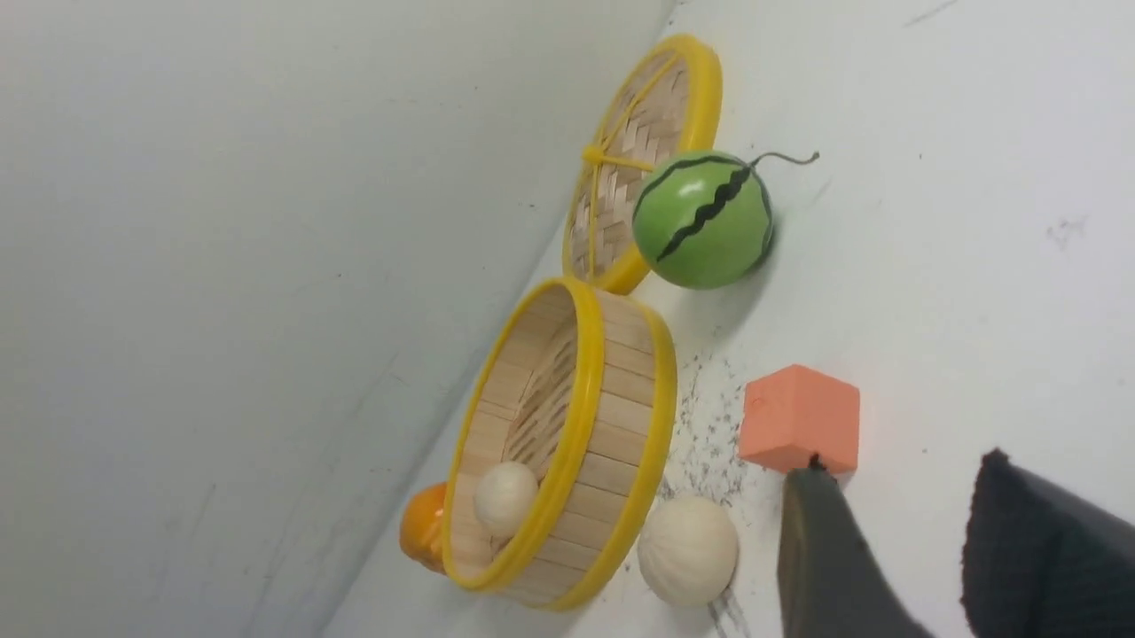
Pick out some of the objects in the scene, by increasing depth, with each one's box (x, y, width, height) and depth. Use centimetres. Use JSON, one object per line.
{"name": "orange cube block", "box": [738, 364, 122, 110], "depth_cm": 32.9}
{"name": "green toy watermelon", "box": [632, 151, 141, 138], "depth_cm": 41.4}
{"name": "bamboo steamer basket", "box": [442, 277, 235, 334], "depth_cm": 46.6}
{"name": "bamboo steamer basket", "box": [562, 35, 160, 259], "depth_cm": 58.5}
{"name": "orange toy pumpkin", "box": [400, 483, 46, 91], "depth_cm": 64.9}

